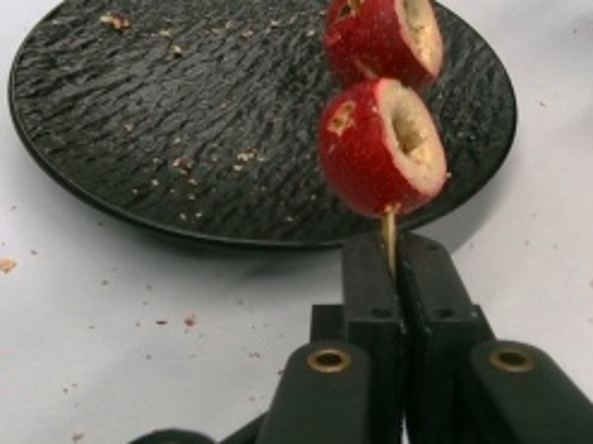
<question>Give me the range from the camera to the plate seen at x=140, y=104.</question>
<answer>0.221 metres</answer>
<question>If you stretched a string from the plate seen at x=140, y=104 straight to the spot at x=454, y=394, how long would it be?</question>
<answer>0.186 metres</answer>
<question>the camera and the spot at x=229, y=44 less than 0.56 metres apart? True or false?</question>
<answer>true</answer>
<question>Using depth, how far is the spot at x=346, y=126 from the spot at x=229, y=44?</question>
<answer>0.190 metres</answer>
